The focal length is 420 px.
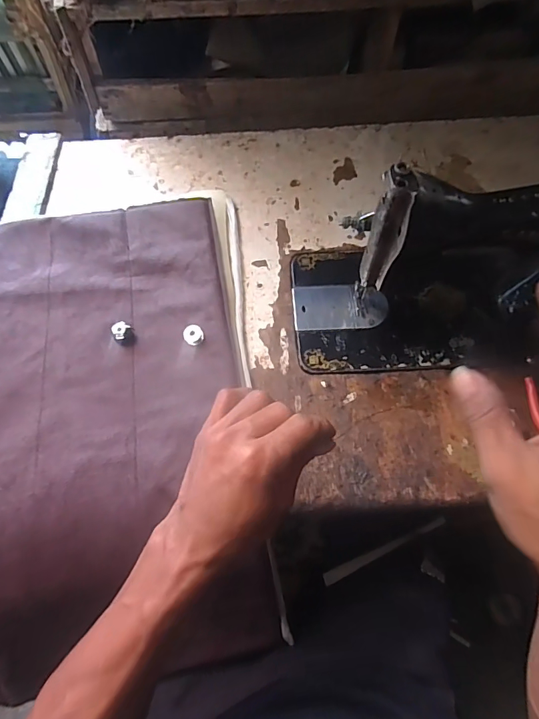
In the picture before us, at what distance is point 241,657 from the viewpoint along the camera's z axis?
19.82 inches

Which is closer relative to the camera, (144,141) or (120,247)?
(120,247)

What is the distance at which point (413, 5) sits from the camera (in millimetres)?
616

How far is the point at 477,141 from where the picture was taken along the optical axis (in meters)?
0.651

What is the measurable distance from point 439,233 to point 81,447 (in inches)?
16.36

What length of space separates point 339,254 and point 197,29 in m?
0.467

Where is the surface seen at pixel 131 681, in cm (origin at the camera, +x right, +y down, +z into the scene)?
(-9.2, 21.3, 28.1)

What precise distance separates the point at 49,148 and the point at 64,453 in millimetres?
497

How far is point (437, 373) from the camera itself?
0.491m

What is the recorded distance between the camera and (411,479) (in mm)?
438

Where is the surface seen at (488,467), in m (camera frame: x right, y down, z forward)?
(0.127, 0.063, 0.246)

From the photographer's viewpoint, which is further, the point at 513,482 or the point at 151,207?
the point at 151,207

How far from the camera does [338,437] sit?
458 millimetres

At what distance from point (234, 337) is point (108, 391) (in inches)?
6.06

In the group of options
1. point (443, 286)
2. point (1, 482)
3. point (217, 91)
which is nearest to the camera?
point (1, 482)

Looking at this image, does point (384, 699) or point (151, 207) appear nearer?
point (384, 699)

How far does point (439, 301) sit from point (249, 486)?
14.73 inches

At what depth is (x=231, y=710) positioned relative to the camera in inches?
17.69

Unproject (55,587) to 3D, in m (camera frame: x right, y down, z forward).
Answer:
(-0.207, 0.221, 0.411)

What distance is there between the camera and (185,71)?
74.3cm

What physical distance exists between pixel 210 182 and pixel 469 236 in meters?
0.388

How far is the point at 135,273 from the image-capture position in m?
0.542

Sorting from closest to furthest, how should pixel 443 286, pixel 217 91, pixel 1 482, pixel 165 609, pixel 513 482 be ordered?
pixel 513 482 → pixel 165 609 → pixel 1 482 → pixel 443 286 → pixel 217 91
